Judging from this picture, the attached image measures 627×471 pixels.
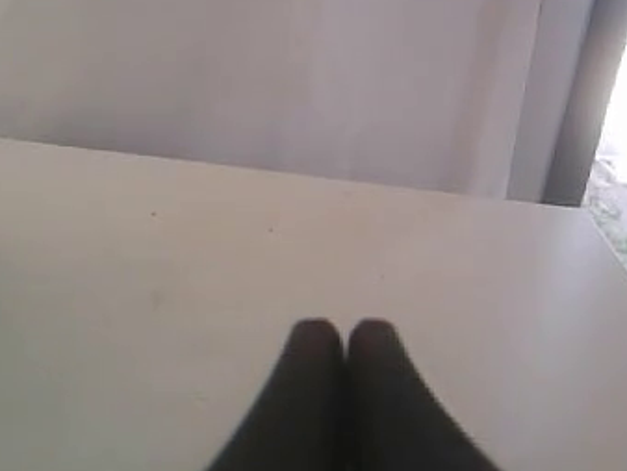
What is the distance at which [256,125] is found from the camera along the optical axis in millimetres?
762

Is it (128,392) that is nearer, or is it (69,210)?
(128,392)

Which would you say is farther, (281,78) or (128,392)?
(281,78)

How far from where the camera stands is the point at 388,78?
2.459 ft

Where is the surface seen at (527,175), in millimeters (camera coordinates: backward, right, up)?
(-806, 190, 54)

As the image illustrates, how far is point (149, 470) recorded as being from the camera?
42.1 cm

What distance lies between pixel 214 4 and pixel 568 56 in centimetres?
29.7

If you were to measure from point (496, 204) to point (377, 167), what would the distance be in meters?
0.106

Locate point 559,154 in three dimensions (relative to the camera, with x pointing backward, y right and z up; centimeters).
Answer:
(-80.6, 21.8, 7.2)

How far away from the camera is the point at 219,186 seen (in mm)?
728

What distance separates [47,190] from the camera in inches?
26.43

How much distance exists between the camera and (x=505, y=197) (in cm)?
81.6

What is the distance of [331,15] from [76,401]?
0.392 meters

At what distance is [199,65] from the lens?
0.736 m

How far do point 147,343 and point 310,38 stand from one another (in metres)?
0.323

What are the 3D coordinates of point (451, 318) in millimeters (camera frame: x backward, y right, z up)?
(-586, 88, -52)

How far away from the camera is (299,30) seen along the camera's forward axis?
0.727 m

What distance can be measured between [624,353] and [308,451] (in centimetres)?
53.4

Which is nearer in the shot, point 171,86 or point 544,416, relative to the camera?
point 544,416

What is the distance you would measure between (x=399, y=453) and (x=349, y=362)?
0.068 feet

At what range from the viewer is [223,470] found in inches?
3.36
